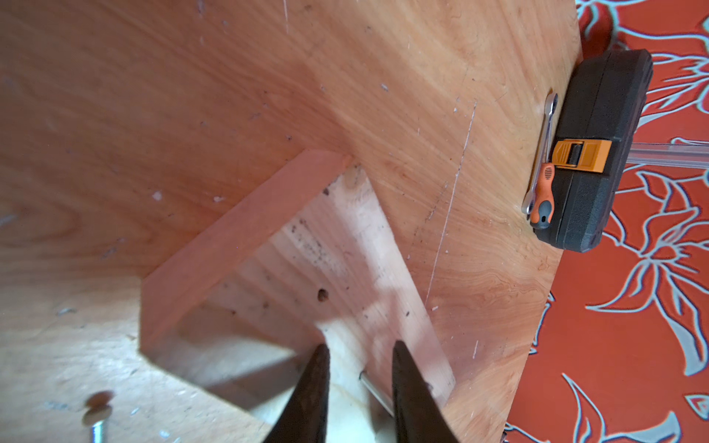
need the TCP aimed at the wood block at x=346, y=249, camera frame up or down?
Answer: Up.
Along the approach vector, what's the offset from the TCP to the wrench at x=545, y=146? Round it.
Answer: ~26 cm.
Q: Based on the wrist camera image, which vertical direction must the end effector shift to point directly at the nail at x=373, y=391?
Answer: Down.
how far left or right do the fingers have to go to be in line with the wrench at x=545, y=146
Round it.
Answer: 24 cm to the right.
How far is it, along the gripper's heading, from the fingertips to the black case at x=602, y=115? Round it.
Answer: ~27 cm.
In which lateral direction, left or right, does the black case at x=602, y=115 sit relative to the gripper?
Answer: Right.
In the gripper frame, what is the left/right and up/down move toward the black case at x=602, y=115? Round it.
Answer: 31 cm to the right, 5 cm up.
